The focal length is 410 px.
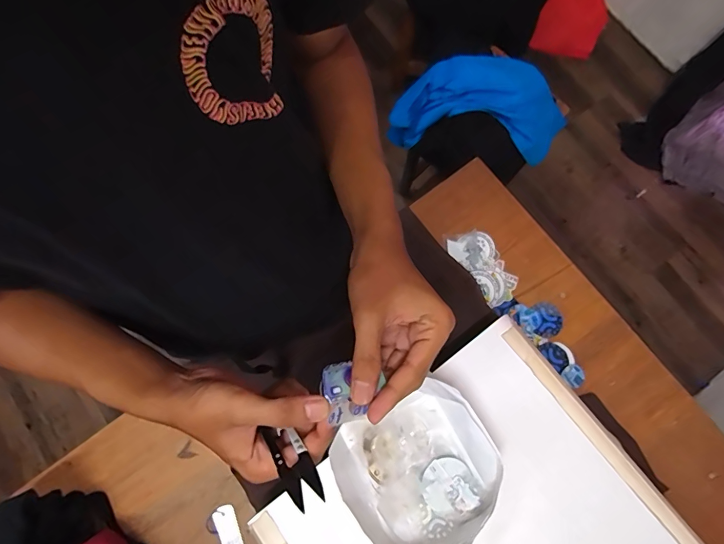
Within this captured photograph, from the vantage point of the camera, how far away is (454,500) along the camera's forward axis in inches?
18.08

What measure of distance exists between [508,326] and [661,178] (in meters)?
1.53

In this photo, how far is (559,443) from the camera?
48.6 cm

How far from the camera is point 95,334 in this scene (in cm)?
36.5

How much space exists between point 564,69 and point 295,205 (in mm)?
1733

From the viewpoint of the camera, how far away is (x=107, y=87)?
39.7 cm

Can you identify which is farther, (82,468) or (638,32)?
(638,32)

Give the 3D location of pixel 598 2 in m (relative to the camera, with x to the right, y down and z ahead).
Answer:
(0.937, -1.067, 1.622)

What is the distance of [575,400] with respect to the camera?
50.0cm

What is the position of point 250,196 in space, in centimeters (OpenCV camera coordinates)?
(-12.1, -8.2, 44.5)

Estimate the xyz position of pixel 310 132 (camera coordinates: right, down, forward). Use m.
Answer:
(-0.053, -0.143, 0.422)

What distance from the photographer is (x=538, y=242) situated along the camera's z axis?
27.61 inches

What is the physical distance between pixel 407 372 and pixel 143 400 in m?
0.21

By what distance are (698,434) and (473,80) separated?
0.77m

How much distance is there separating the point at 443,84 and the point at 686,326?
51.36 inches

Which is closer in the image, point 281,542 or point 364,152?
point 364,152

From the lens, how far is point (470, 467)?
0.47m

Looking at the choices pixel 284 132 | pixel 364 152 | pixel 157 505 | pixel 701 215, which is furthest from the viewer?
pixel 701 215

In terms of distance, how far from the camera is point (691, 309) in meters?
1.51

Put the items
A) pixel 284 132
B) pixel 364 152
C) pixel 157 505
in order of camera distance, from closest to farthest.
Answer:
pixel 364 152, pixel 284 132, pixel 157 505

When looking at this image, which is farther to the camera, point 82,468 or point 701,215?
point 701,215

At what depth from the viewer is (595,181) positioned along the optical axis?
159.7 centimetres

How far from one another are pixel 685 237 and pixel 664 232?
3.18 inches
